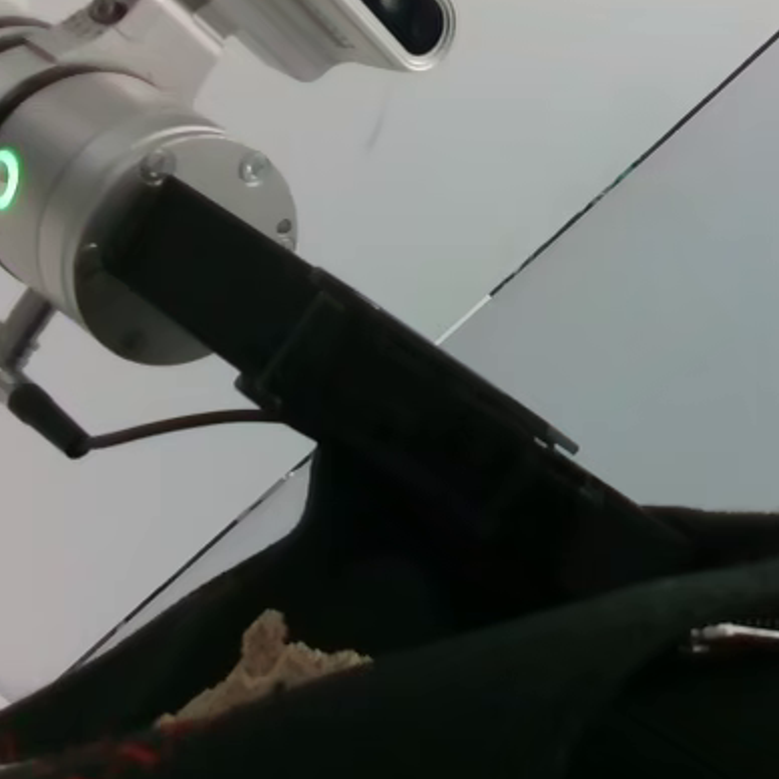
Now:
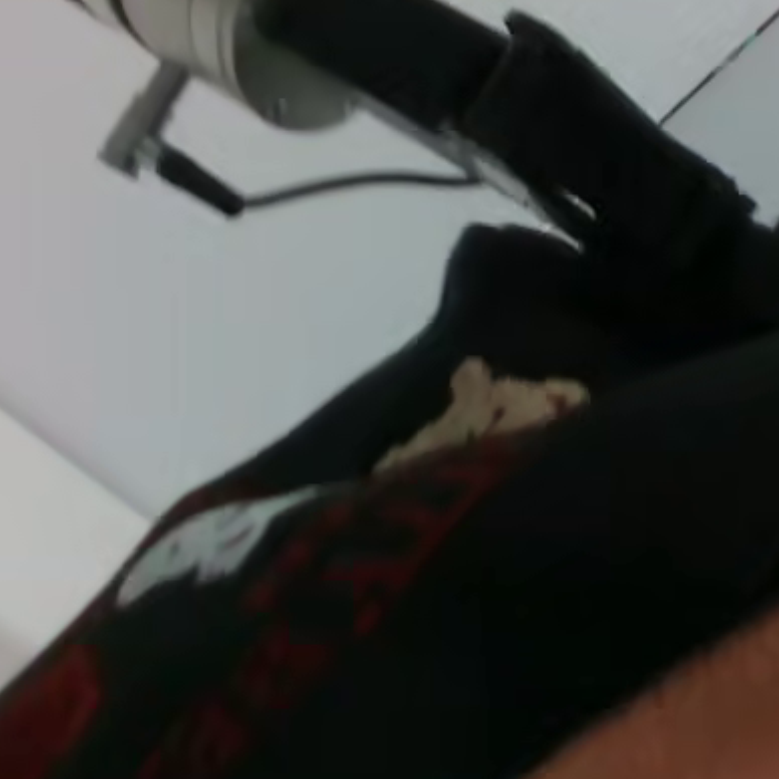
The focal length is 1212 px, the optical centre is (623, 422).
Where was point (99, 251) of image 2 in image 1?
out of view
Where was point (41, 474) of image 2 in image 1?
out of view
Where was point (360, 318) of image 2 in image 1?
[217, 466]
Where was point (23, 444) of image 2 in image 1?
out of view
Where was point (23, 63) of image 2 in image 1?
out of view
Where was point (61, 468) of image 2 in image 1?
out of view
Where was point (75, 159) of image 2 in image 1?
out of view
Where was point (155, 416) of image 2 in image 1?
out of view
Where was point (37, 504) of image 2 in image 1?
out of view
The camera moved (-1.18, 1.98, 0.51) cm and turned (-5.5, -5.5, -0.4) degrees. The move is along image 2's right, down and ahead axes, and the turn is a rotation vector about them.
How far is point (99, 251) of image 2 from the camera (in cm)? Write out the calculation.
In image 1: out of view, so can't triangulate
Estimated depth ≈ 73.0 cm
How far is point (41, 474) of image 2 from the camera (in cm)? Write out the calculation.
In image 1: out of view, so can't triangulate
Estimated depth ≈ 75.4 cm
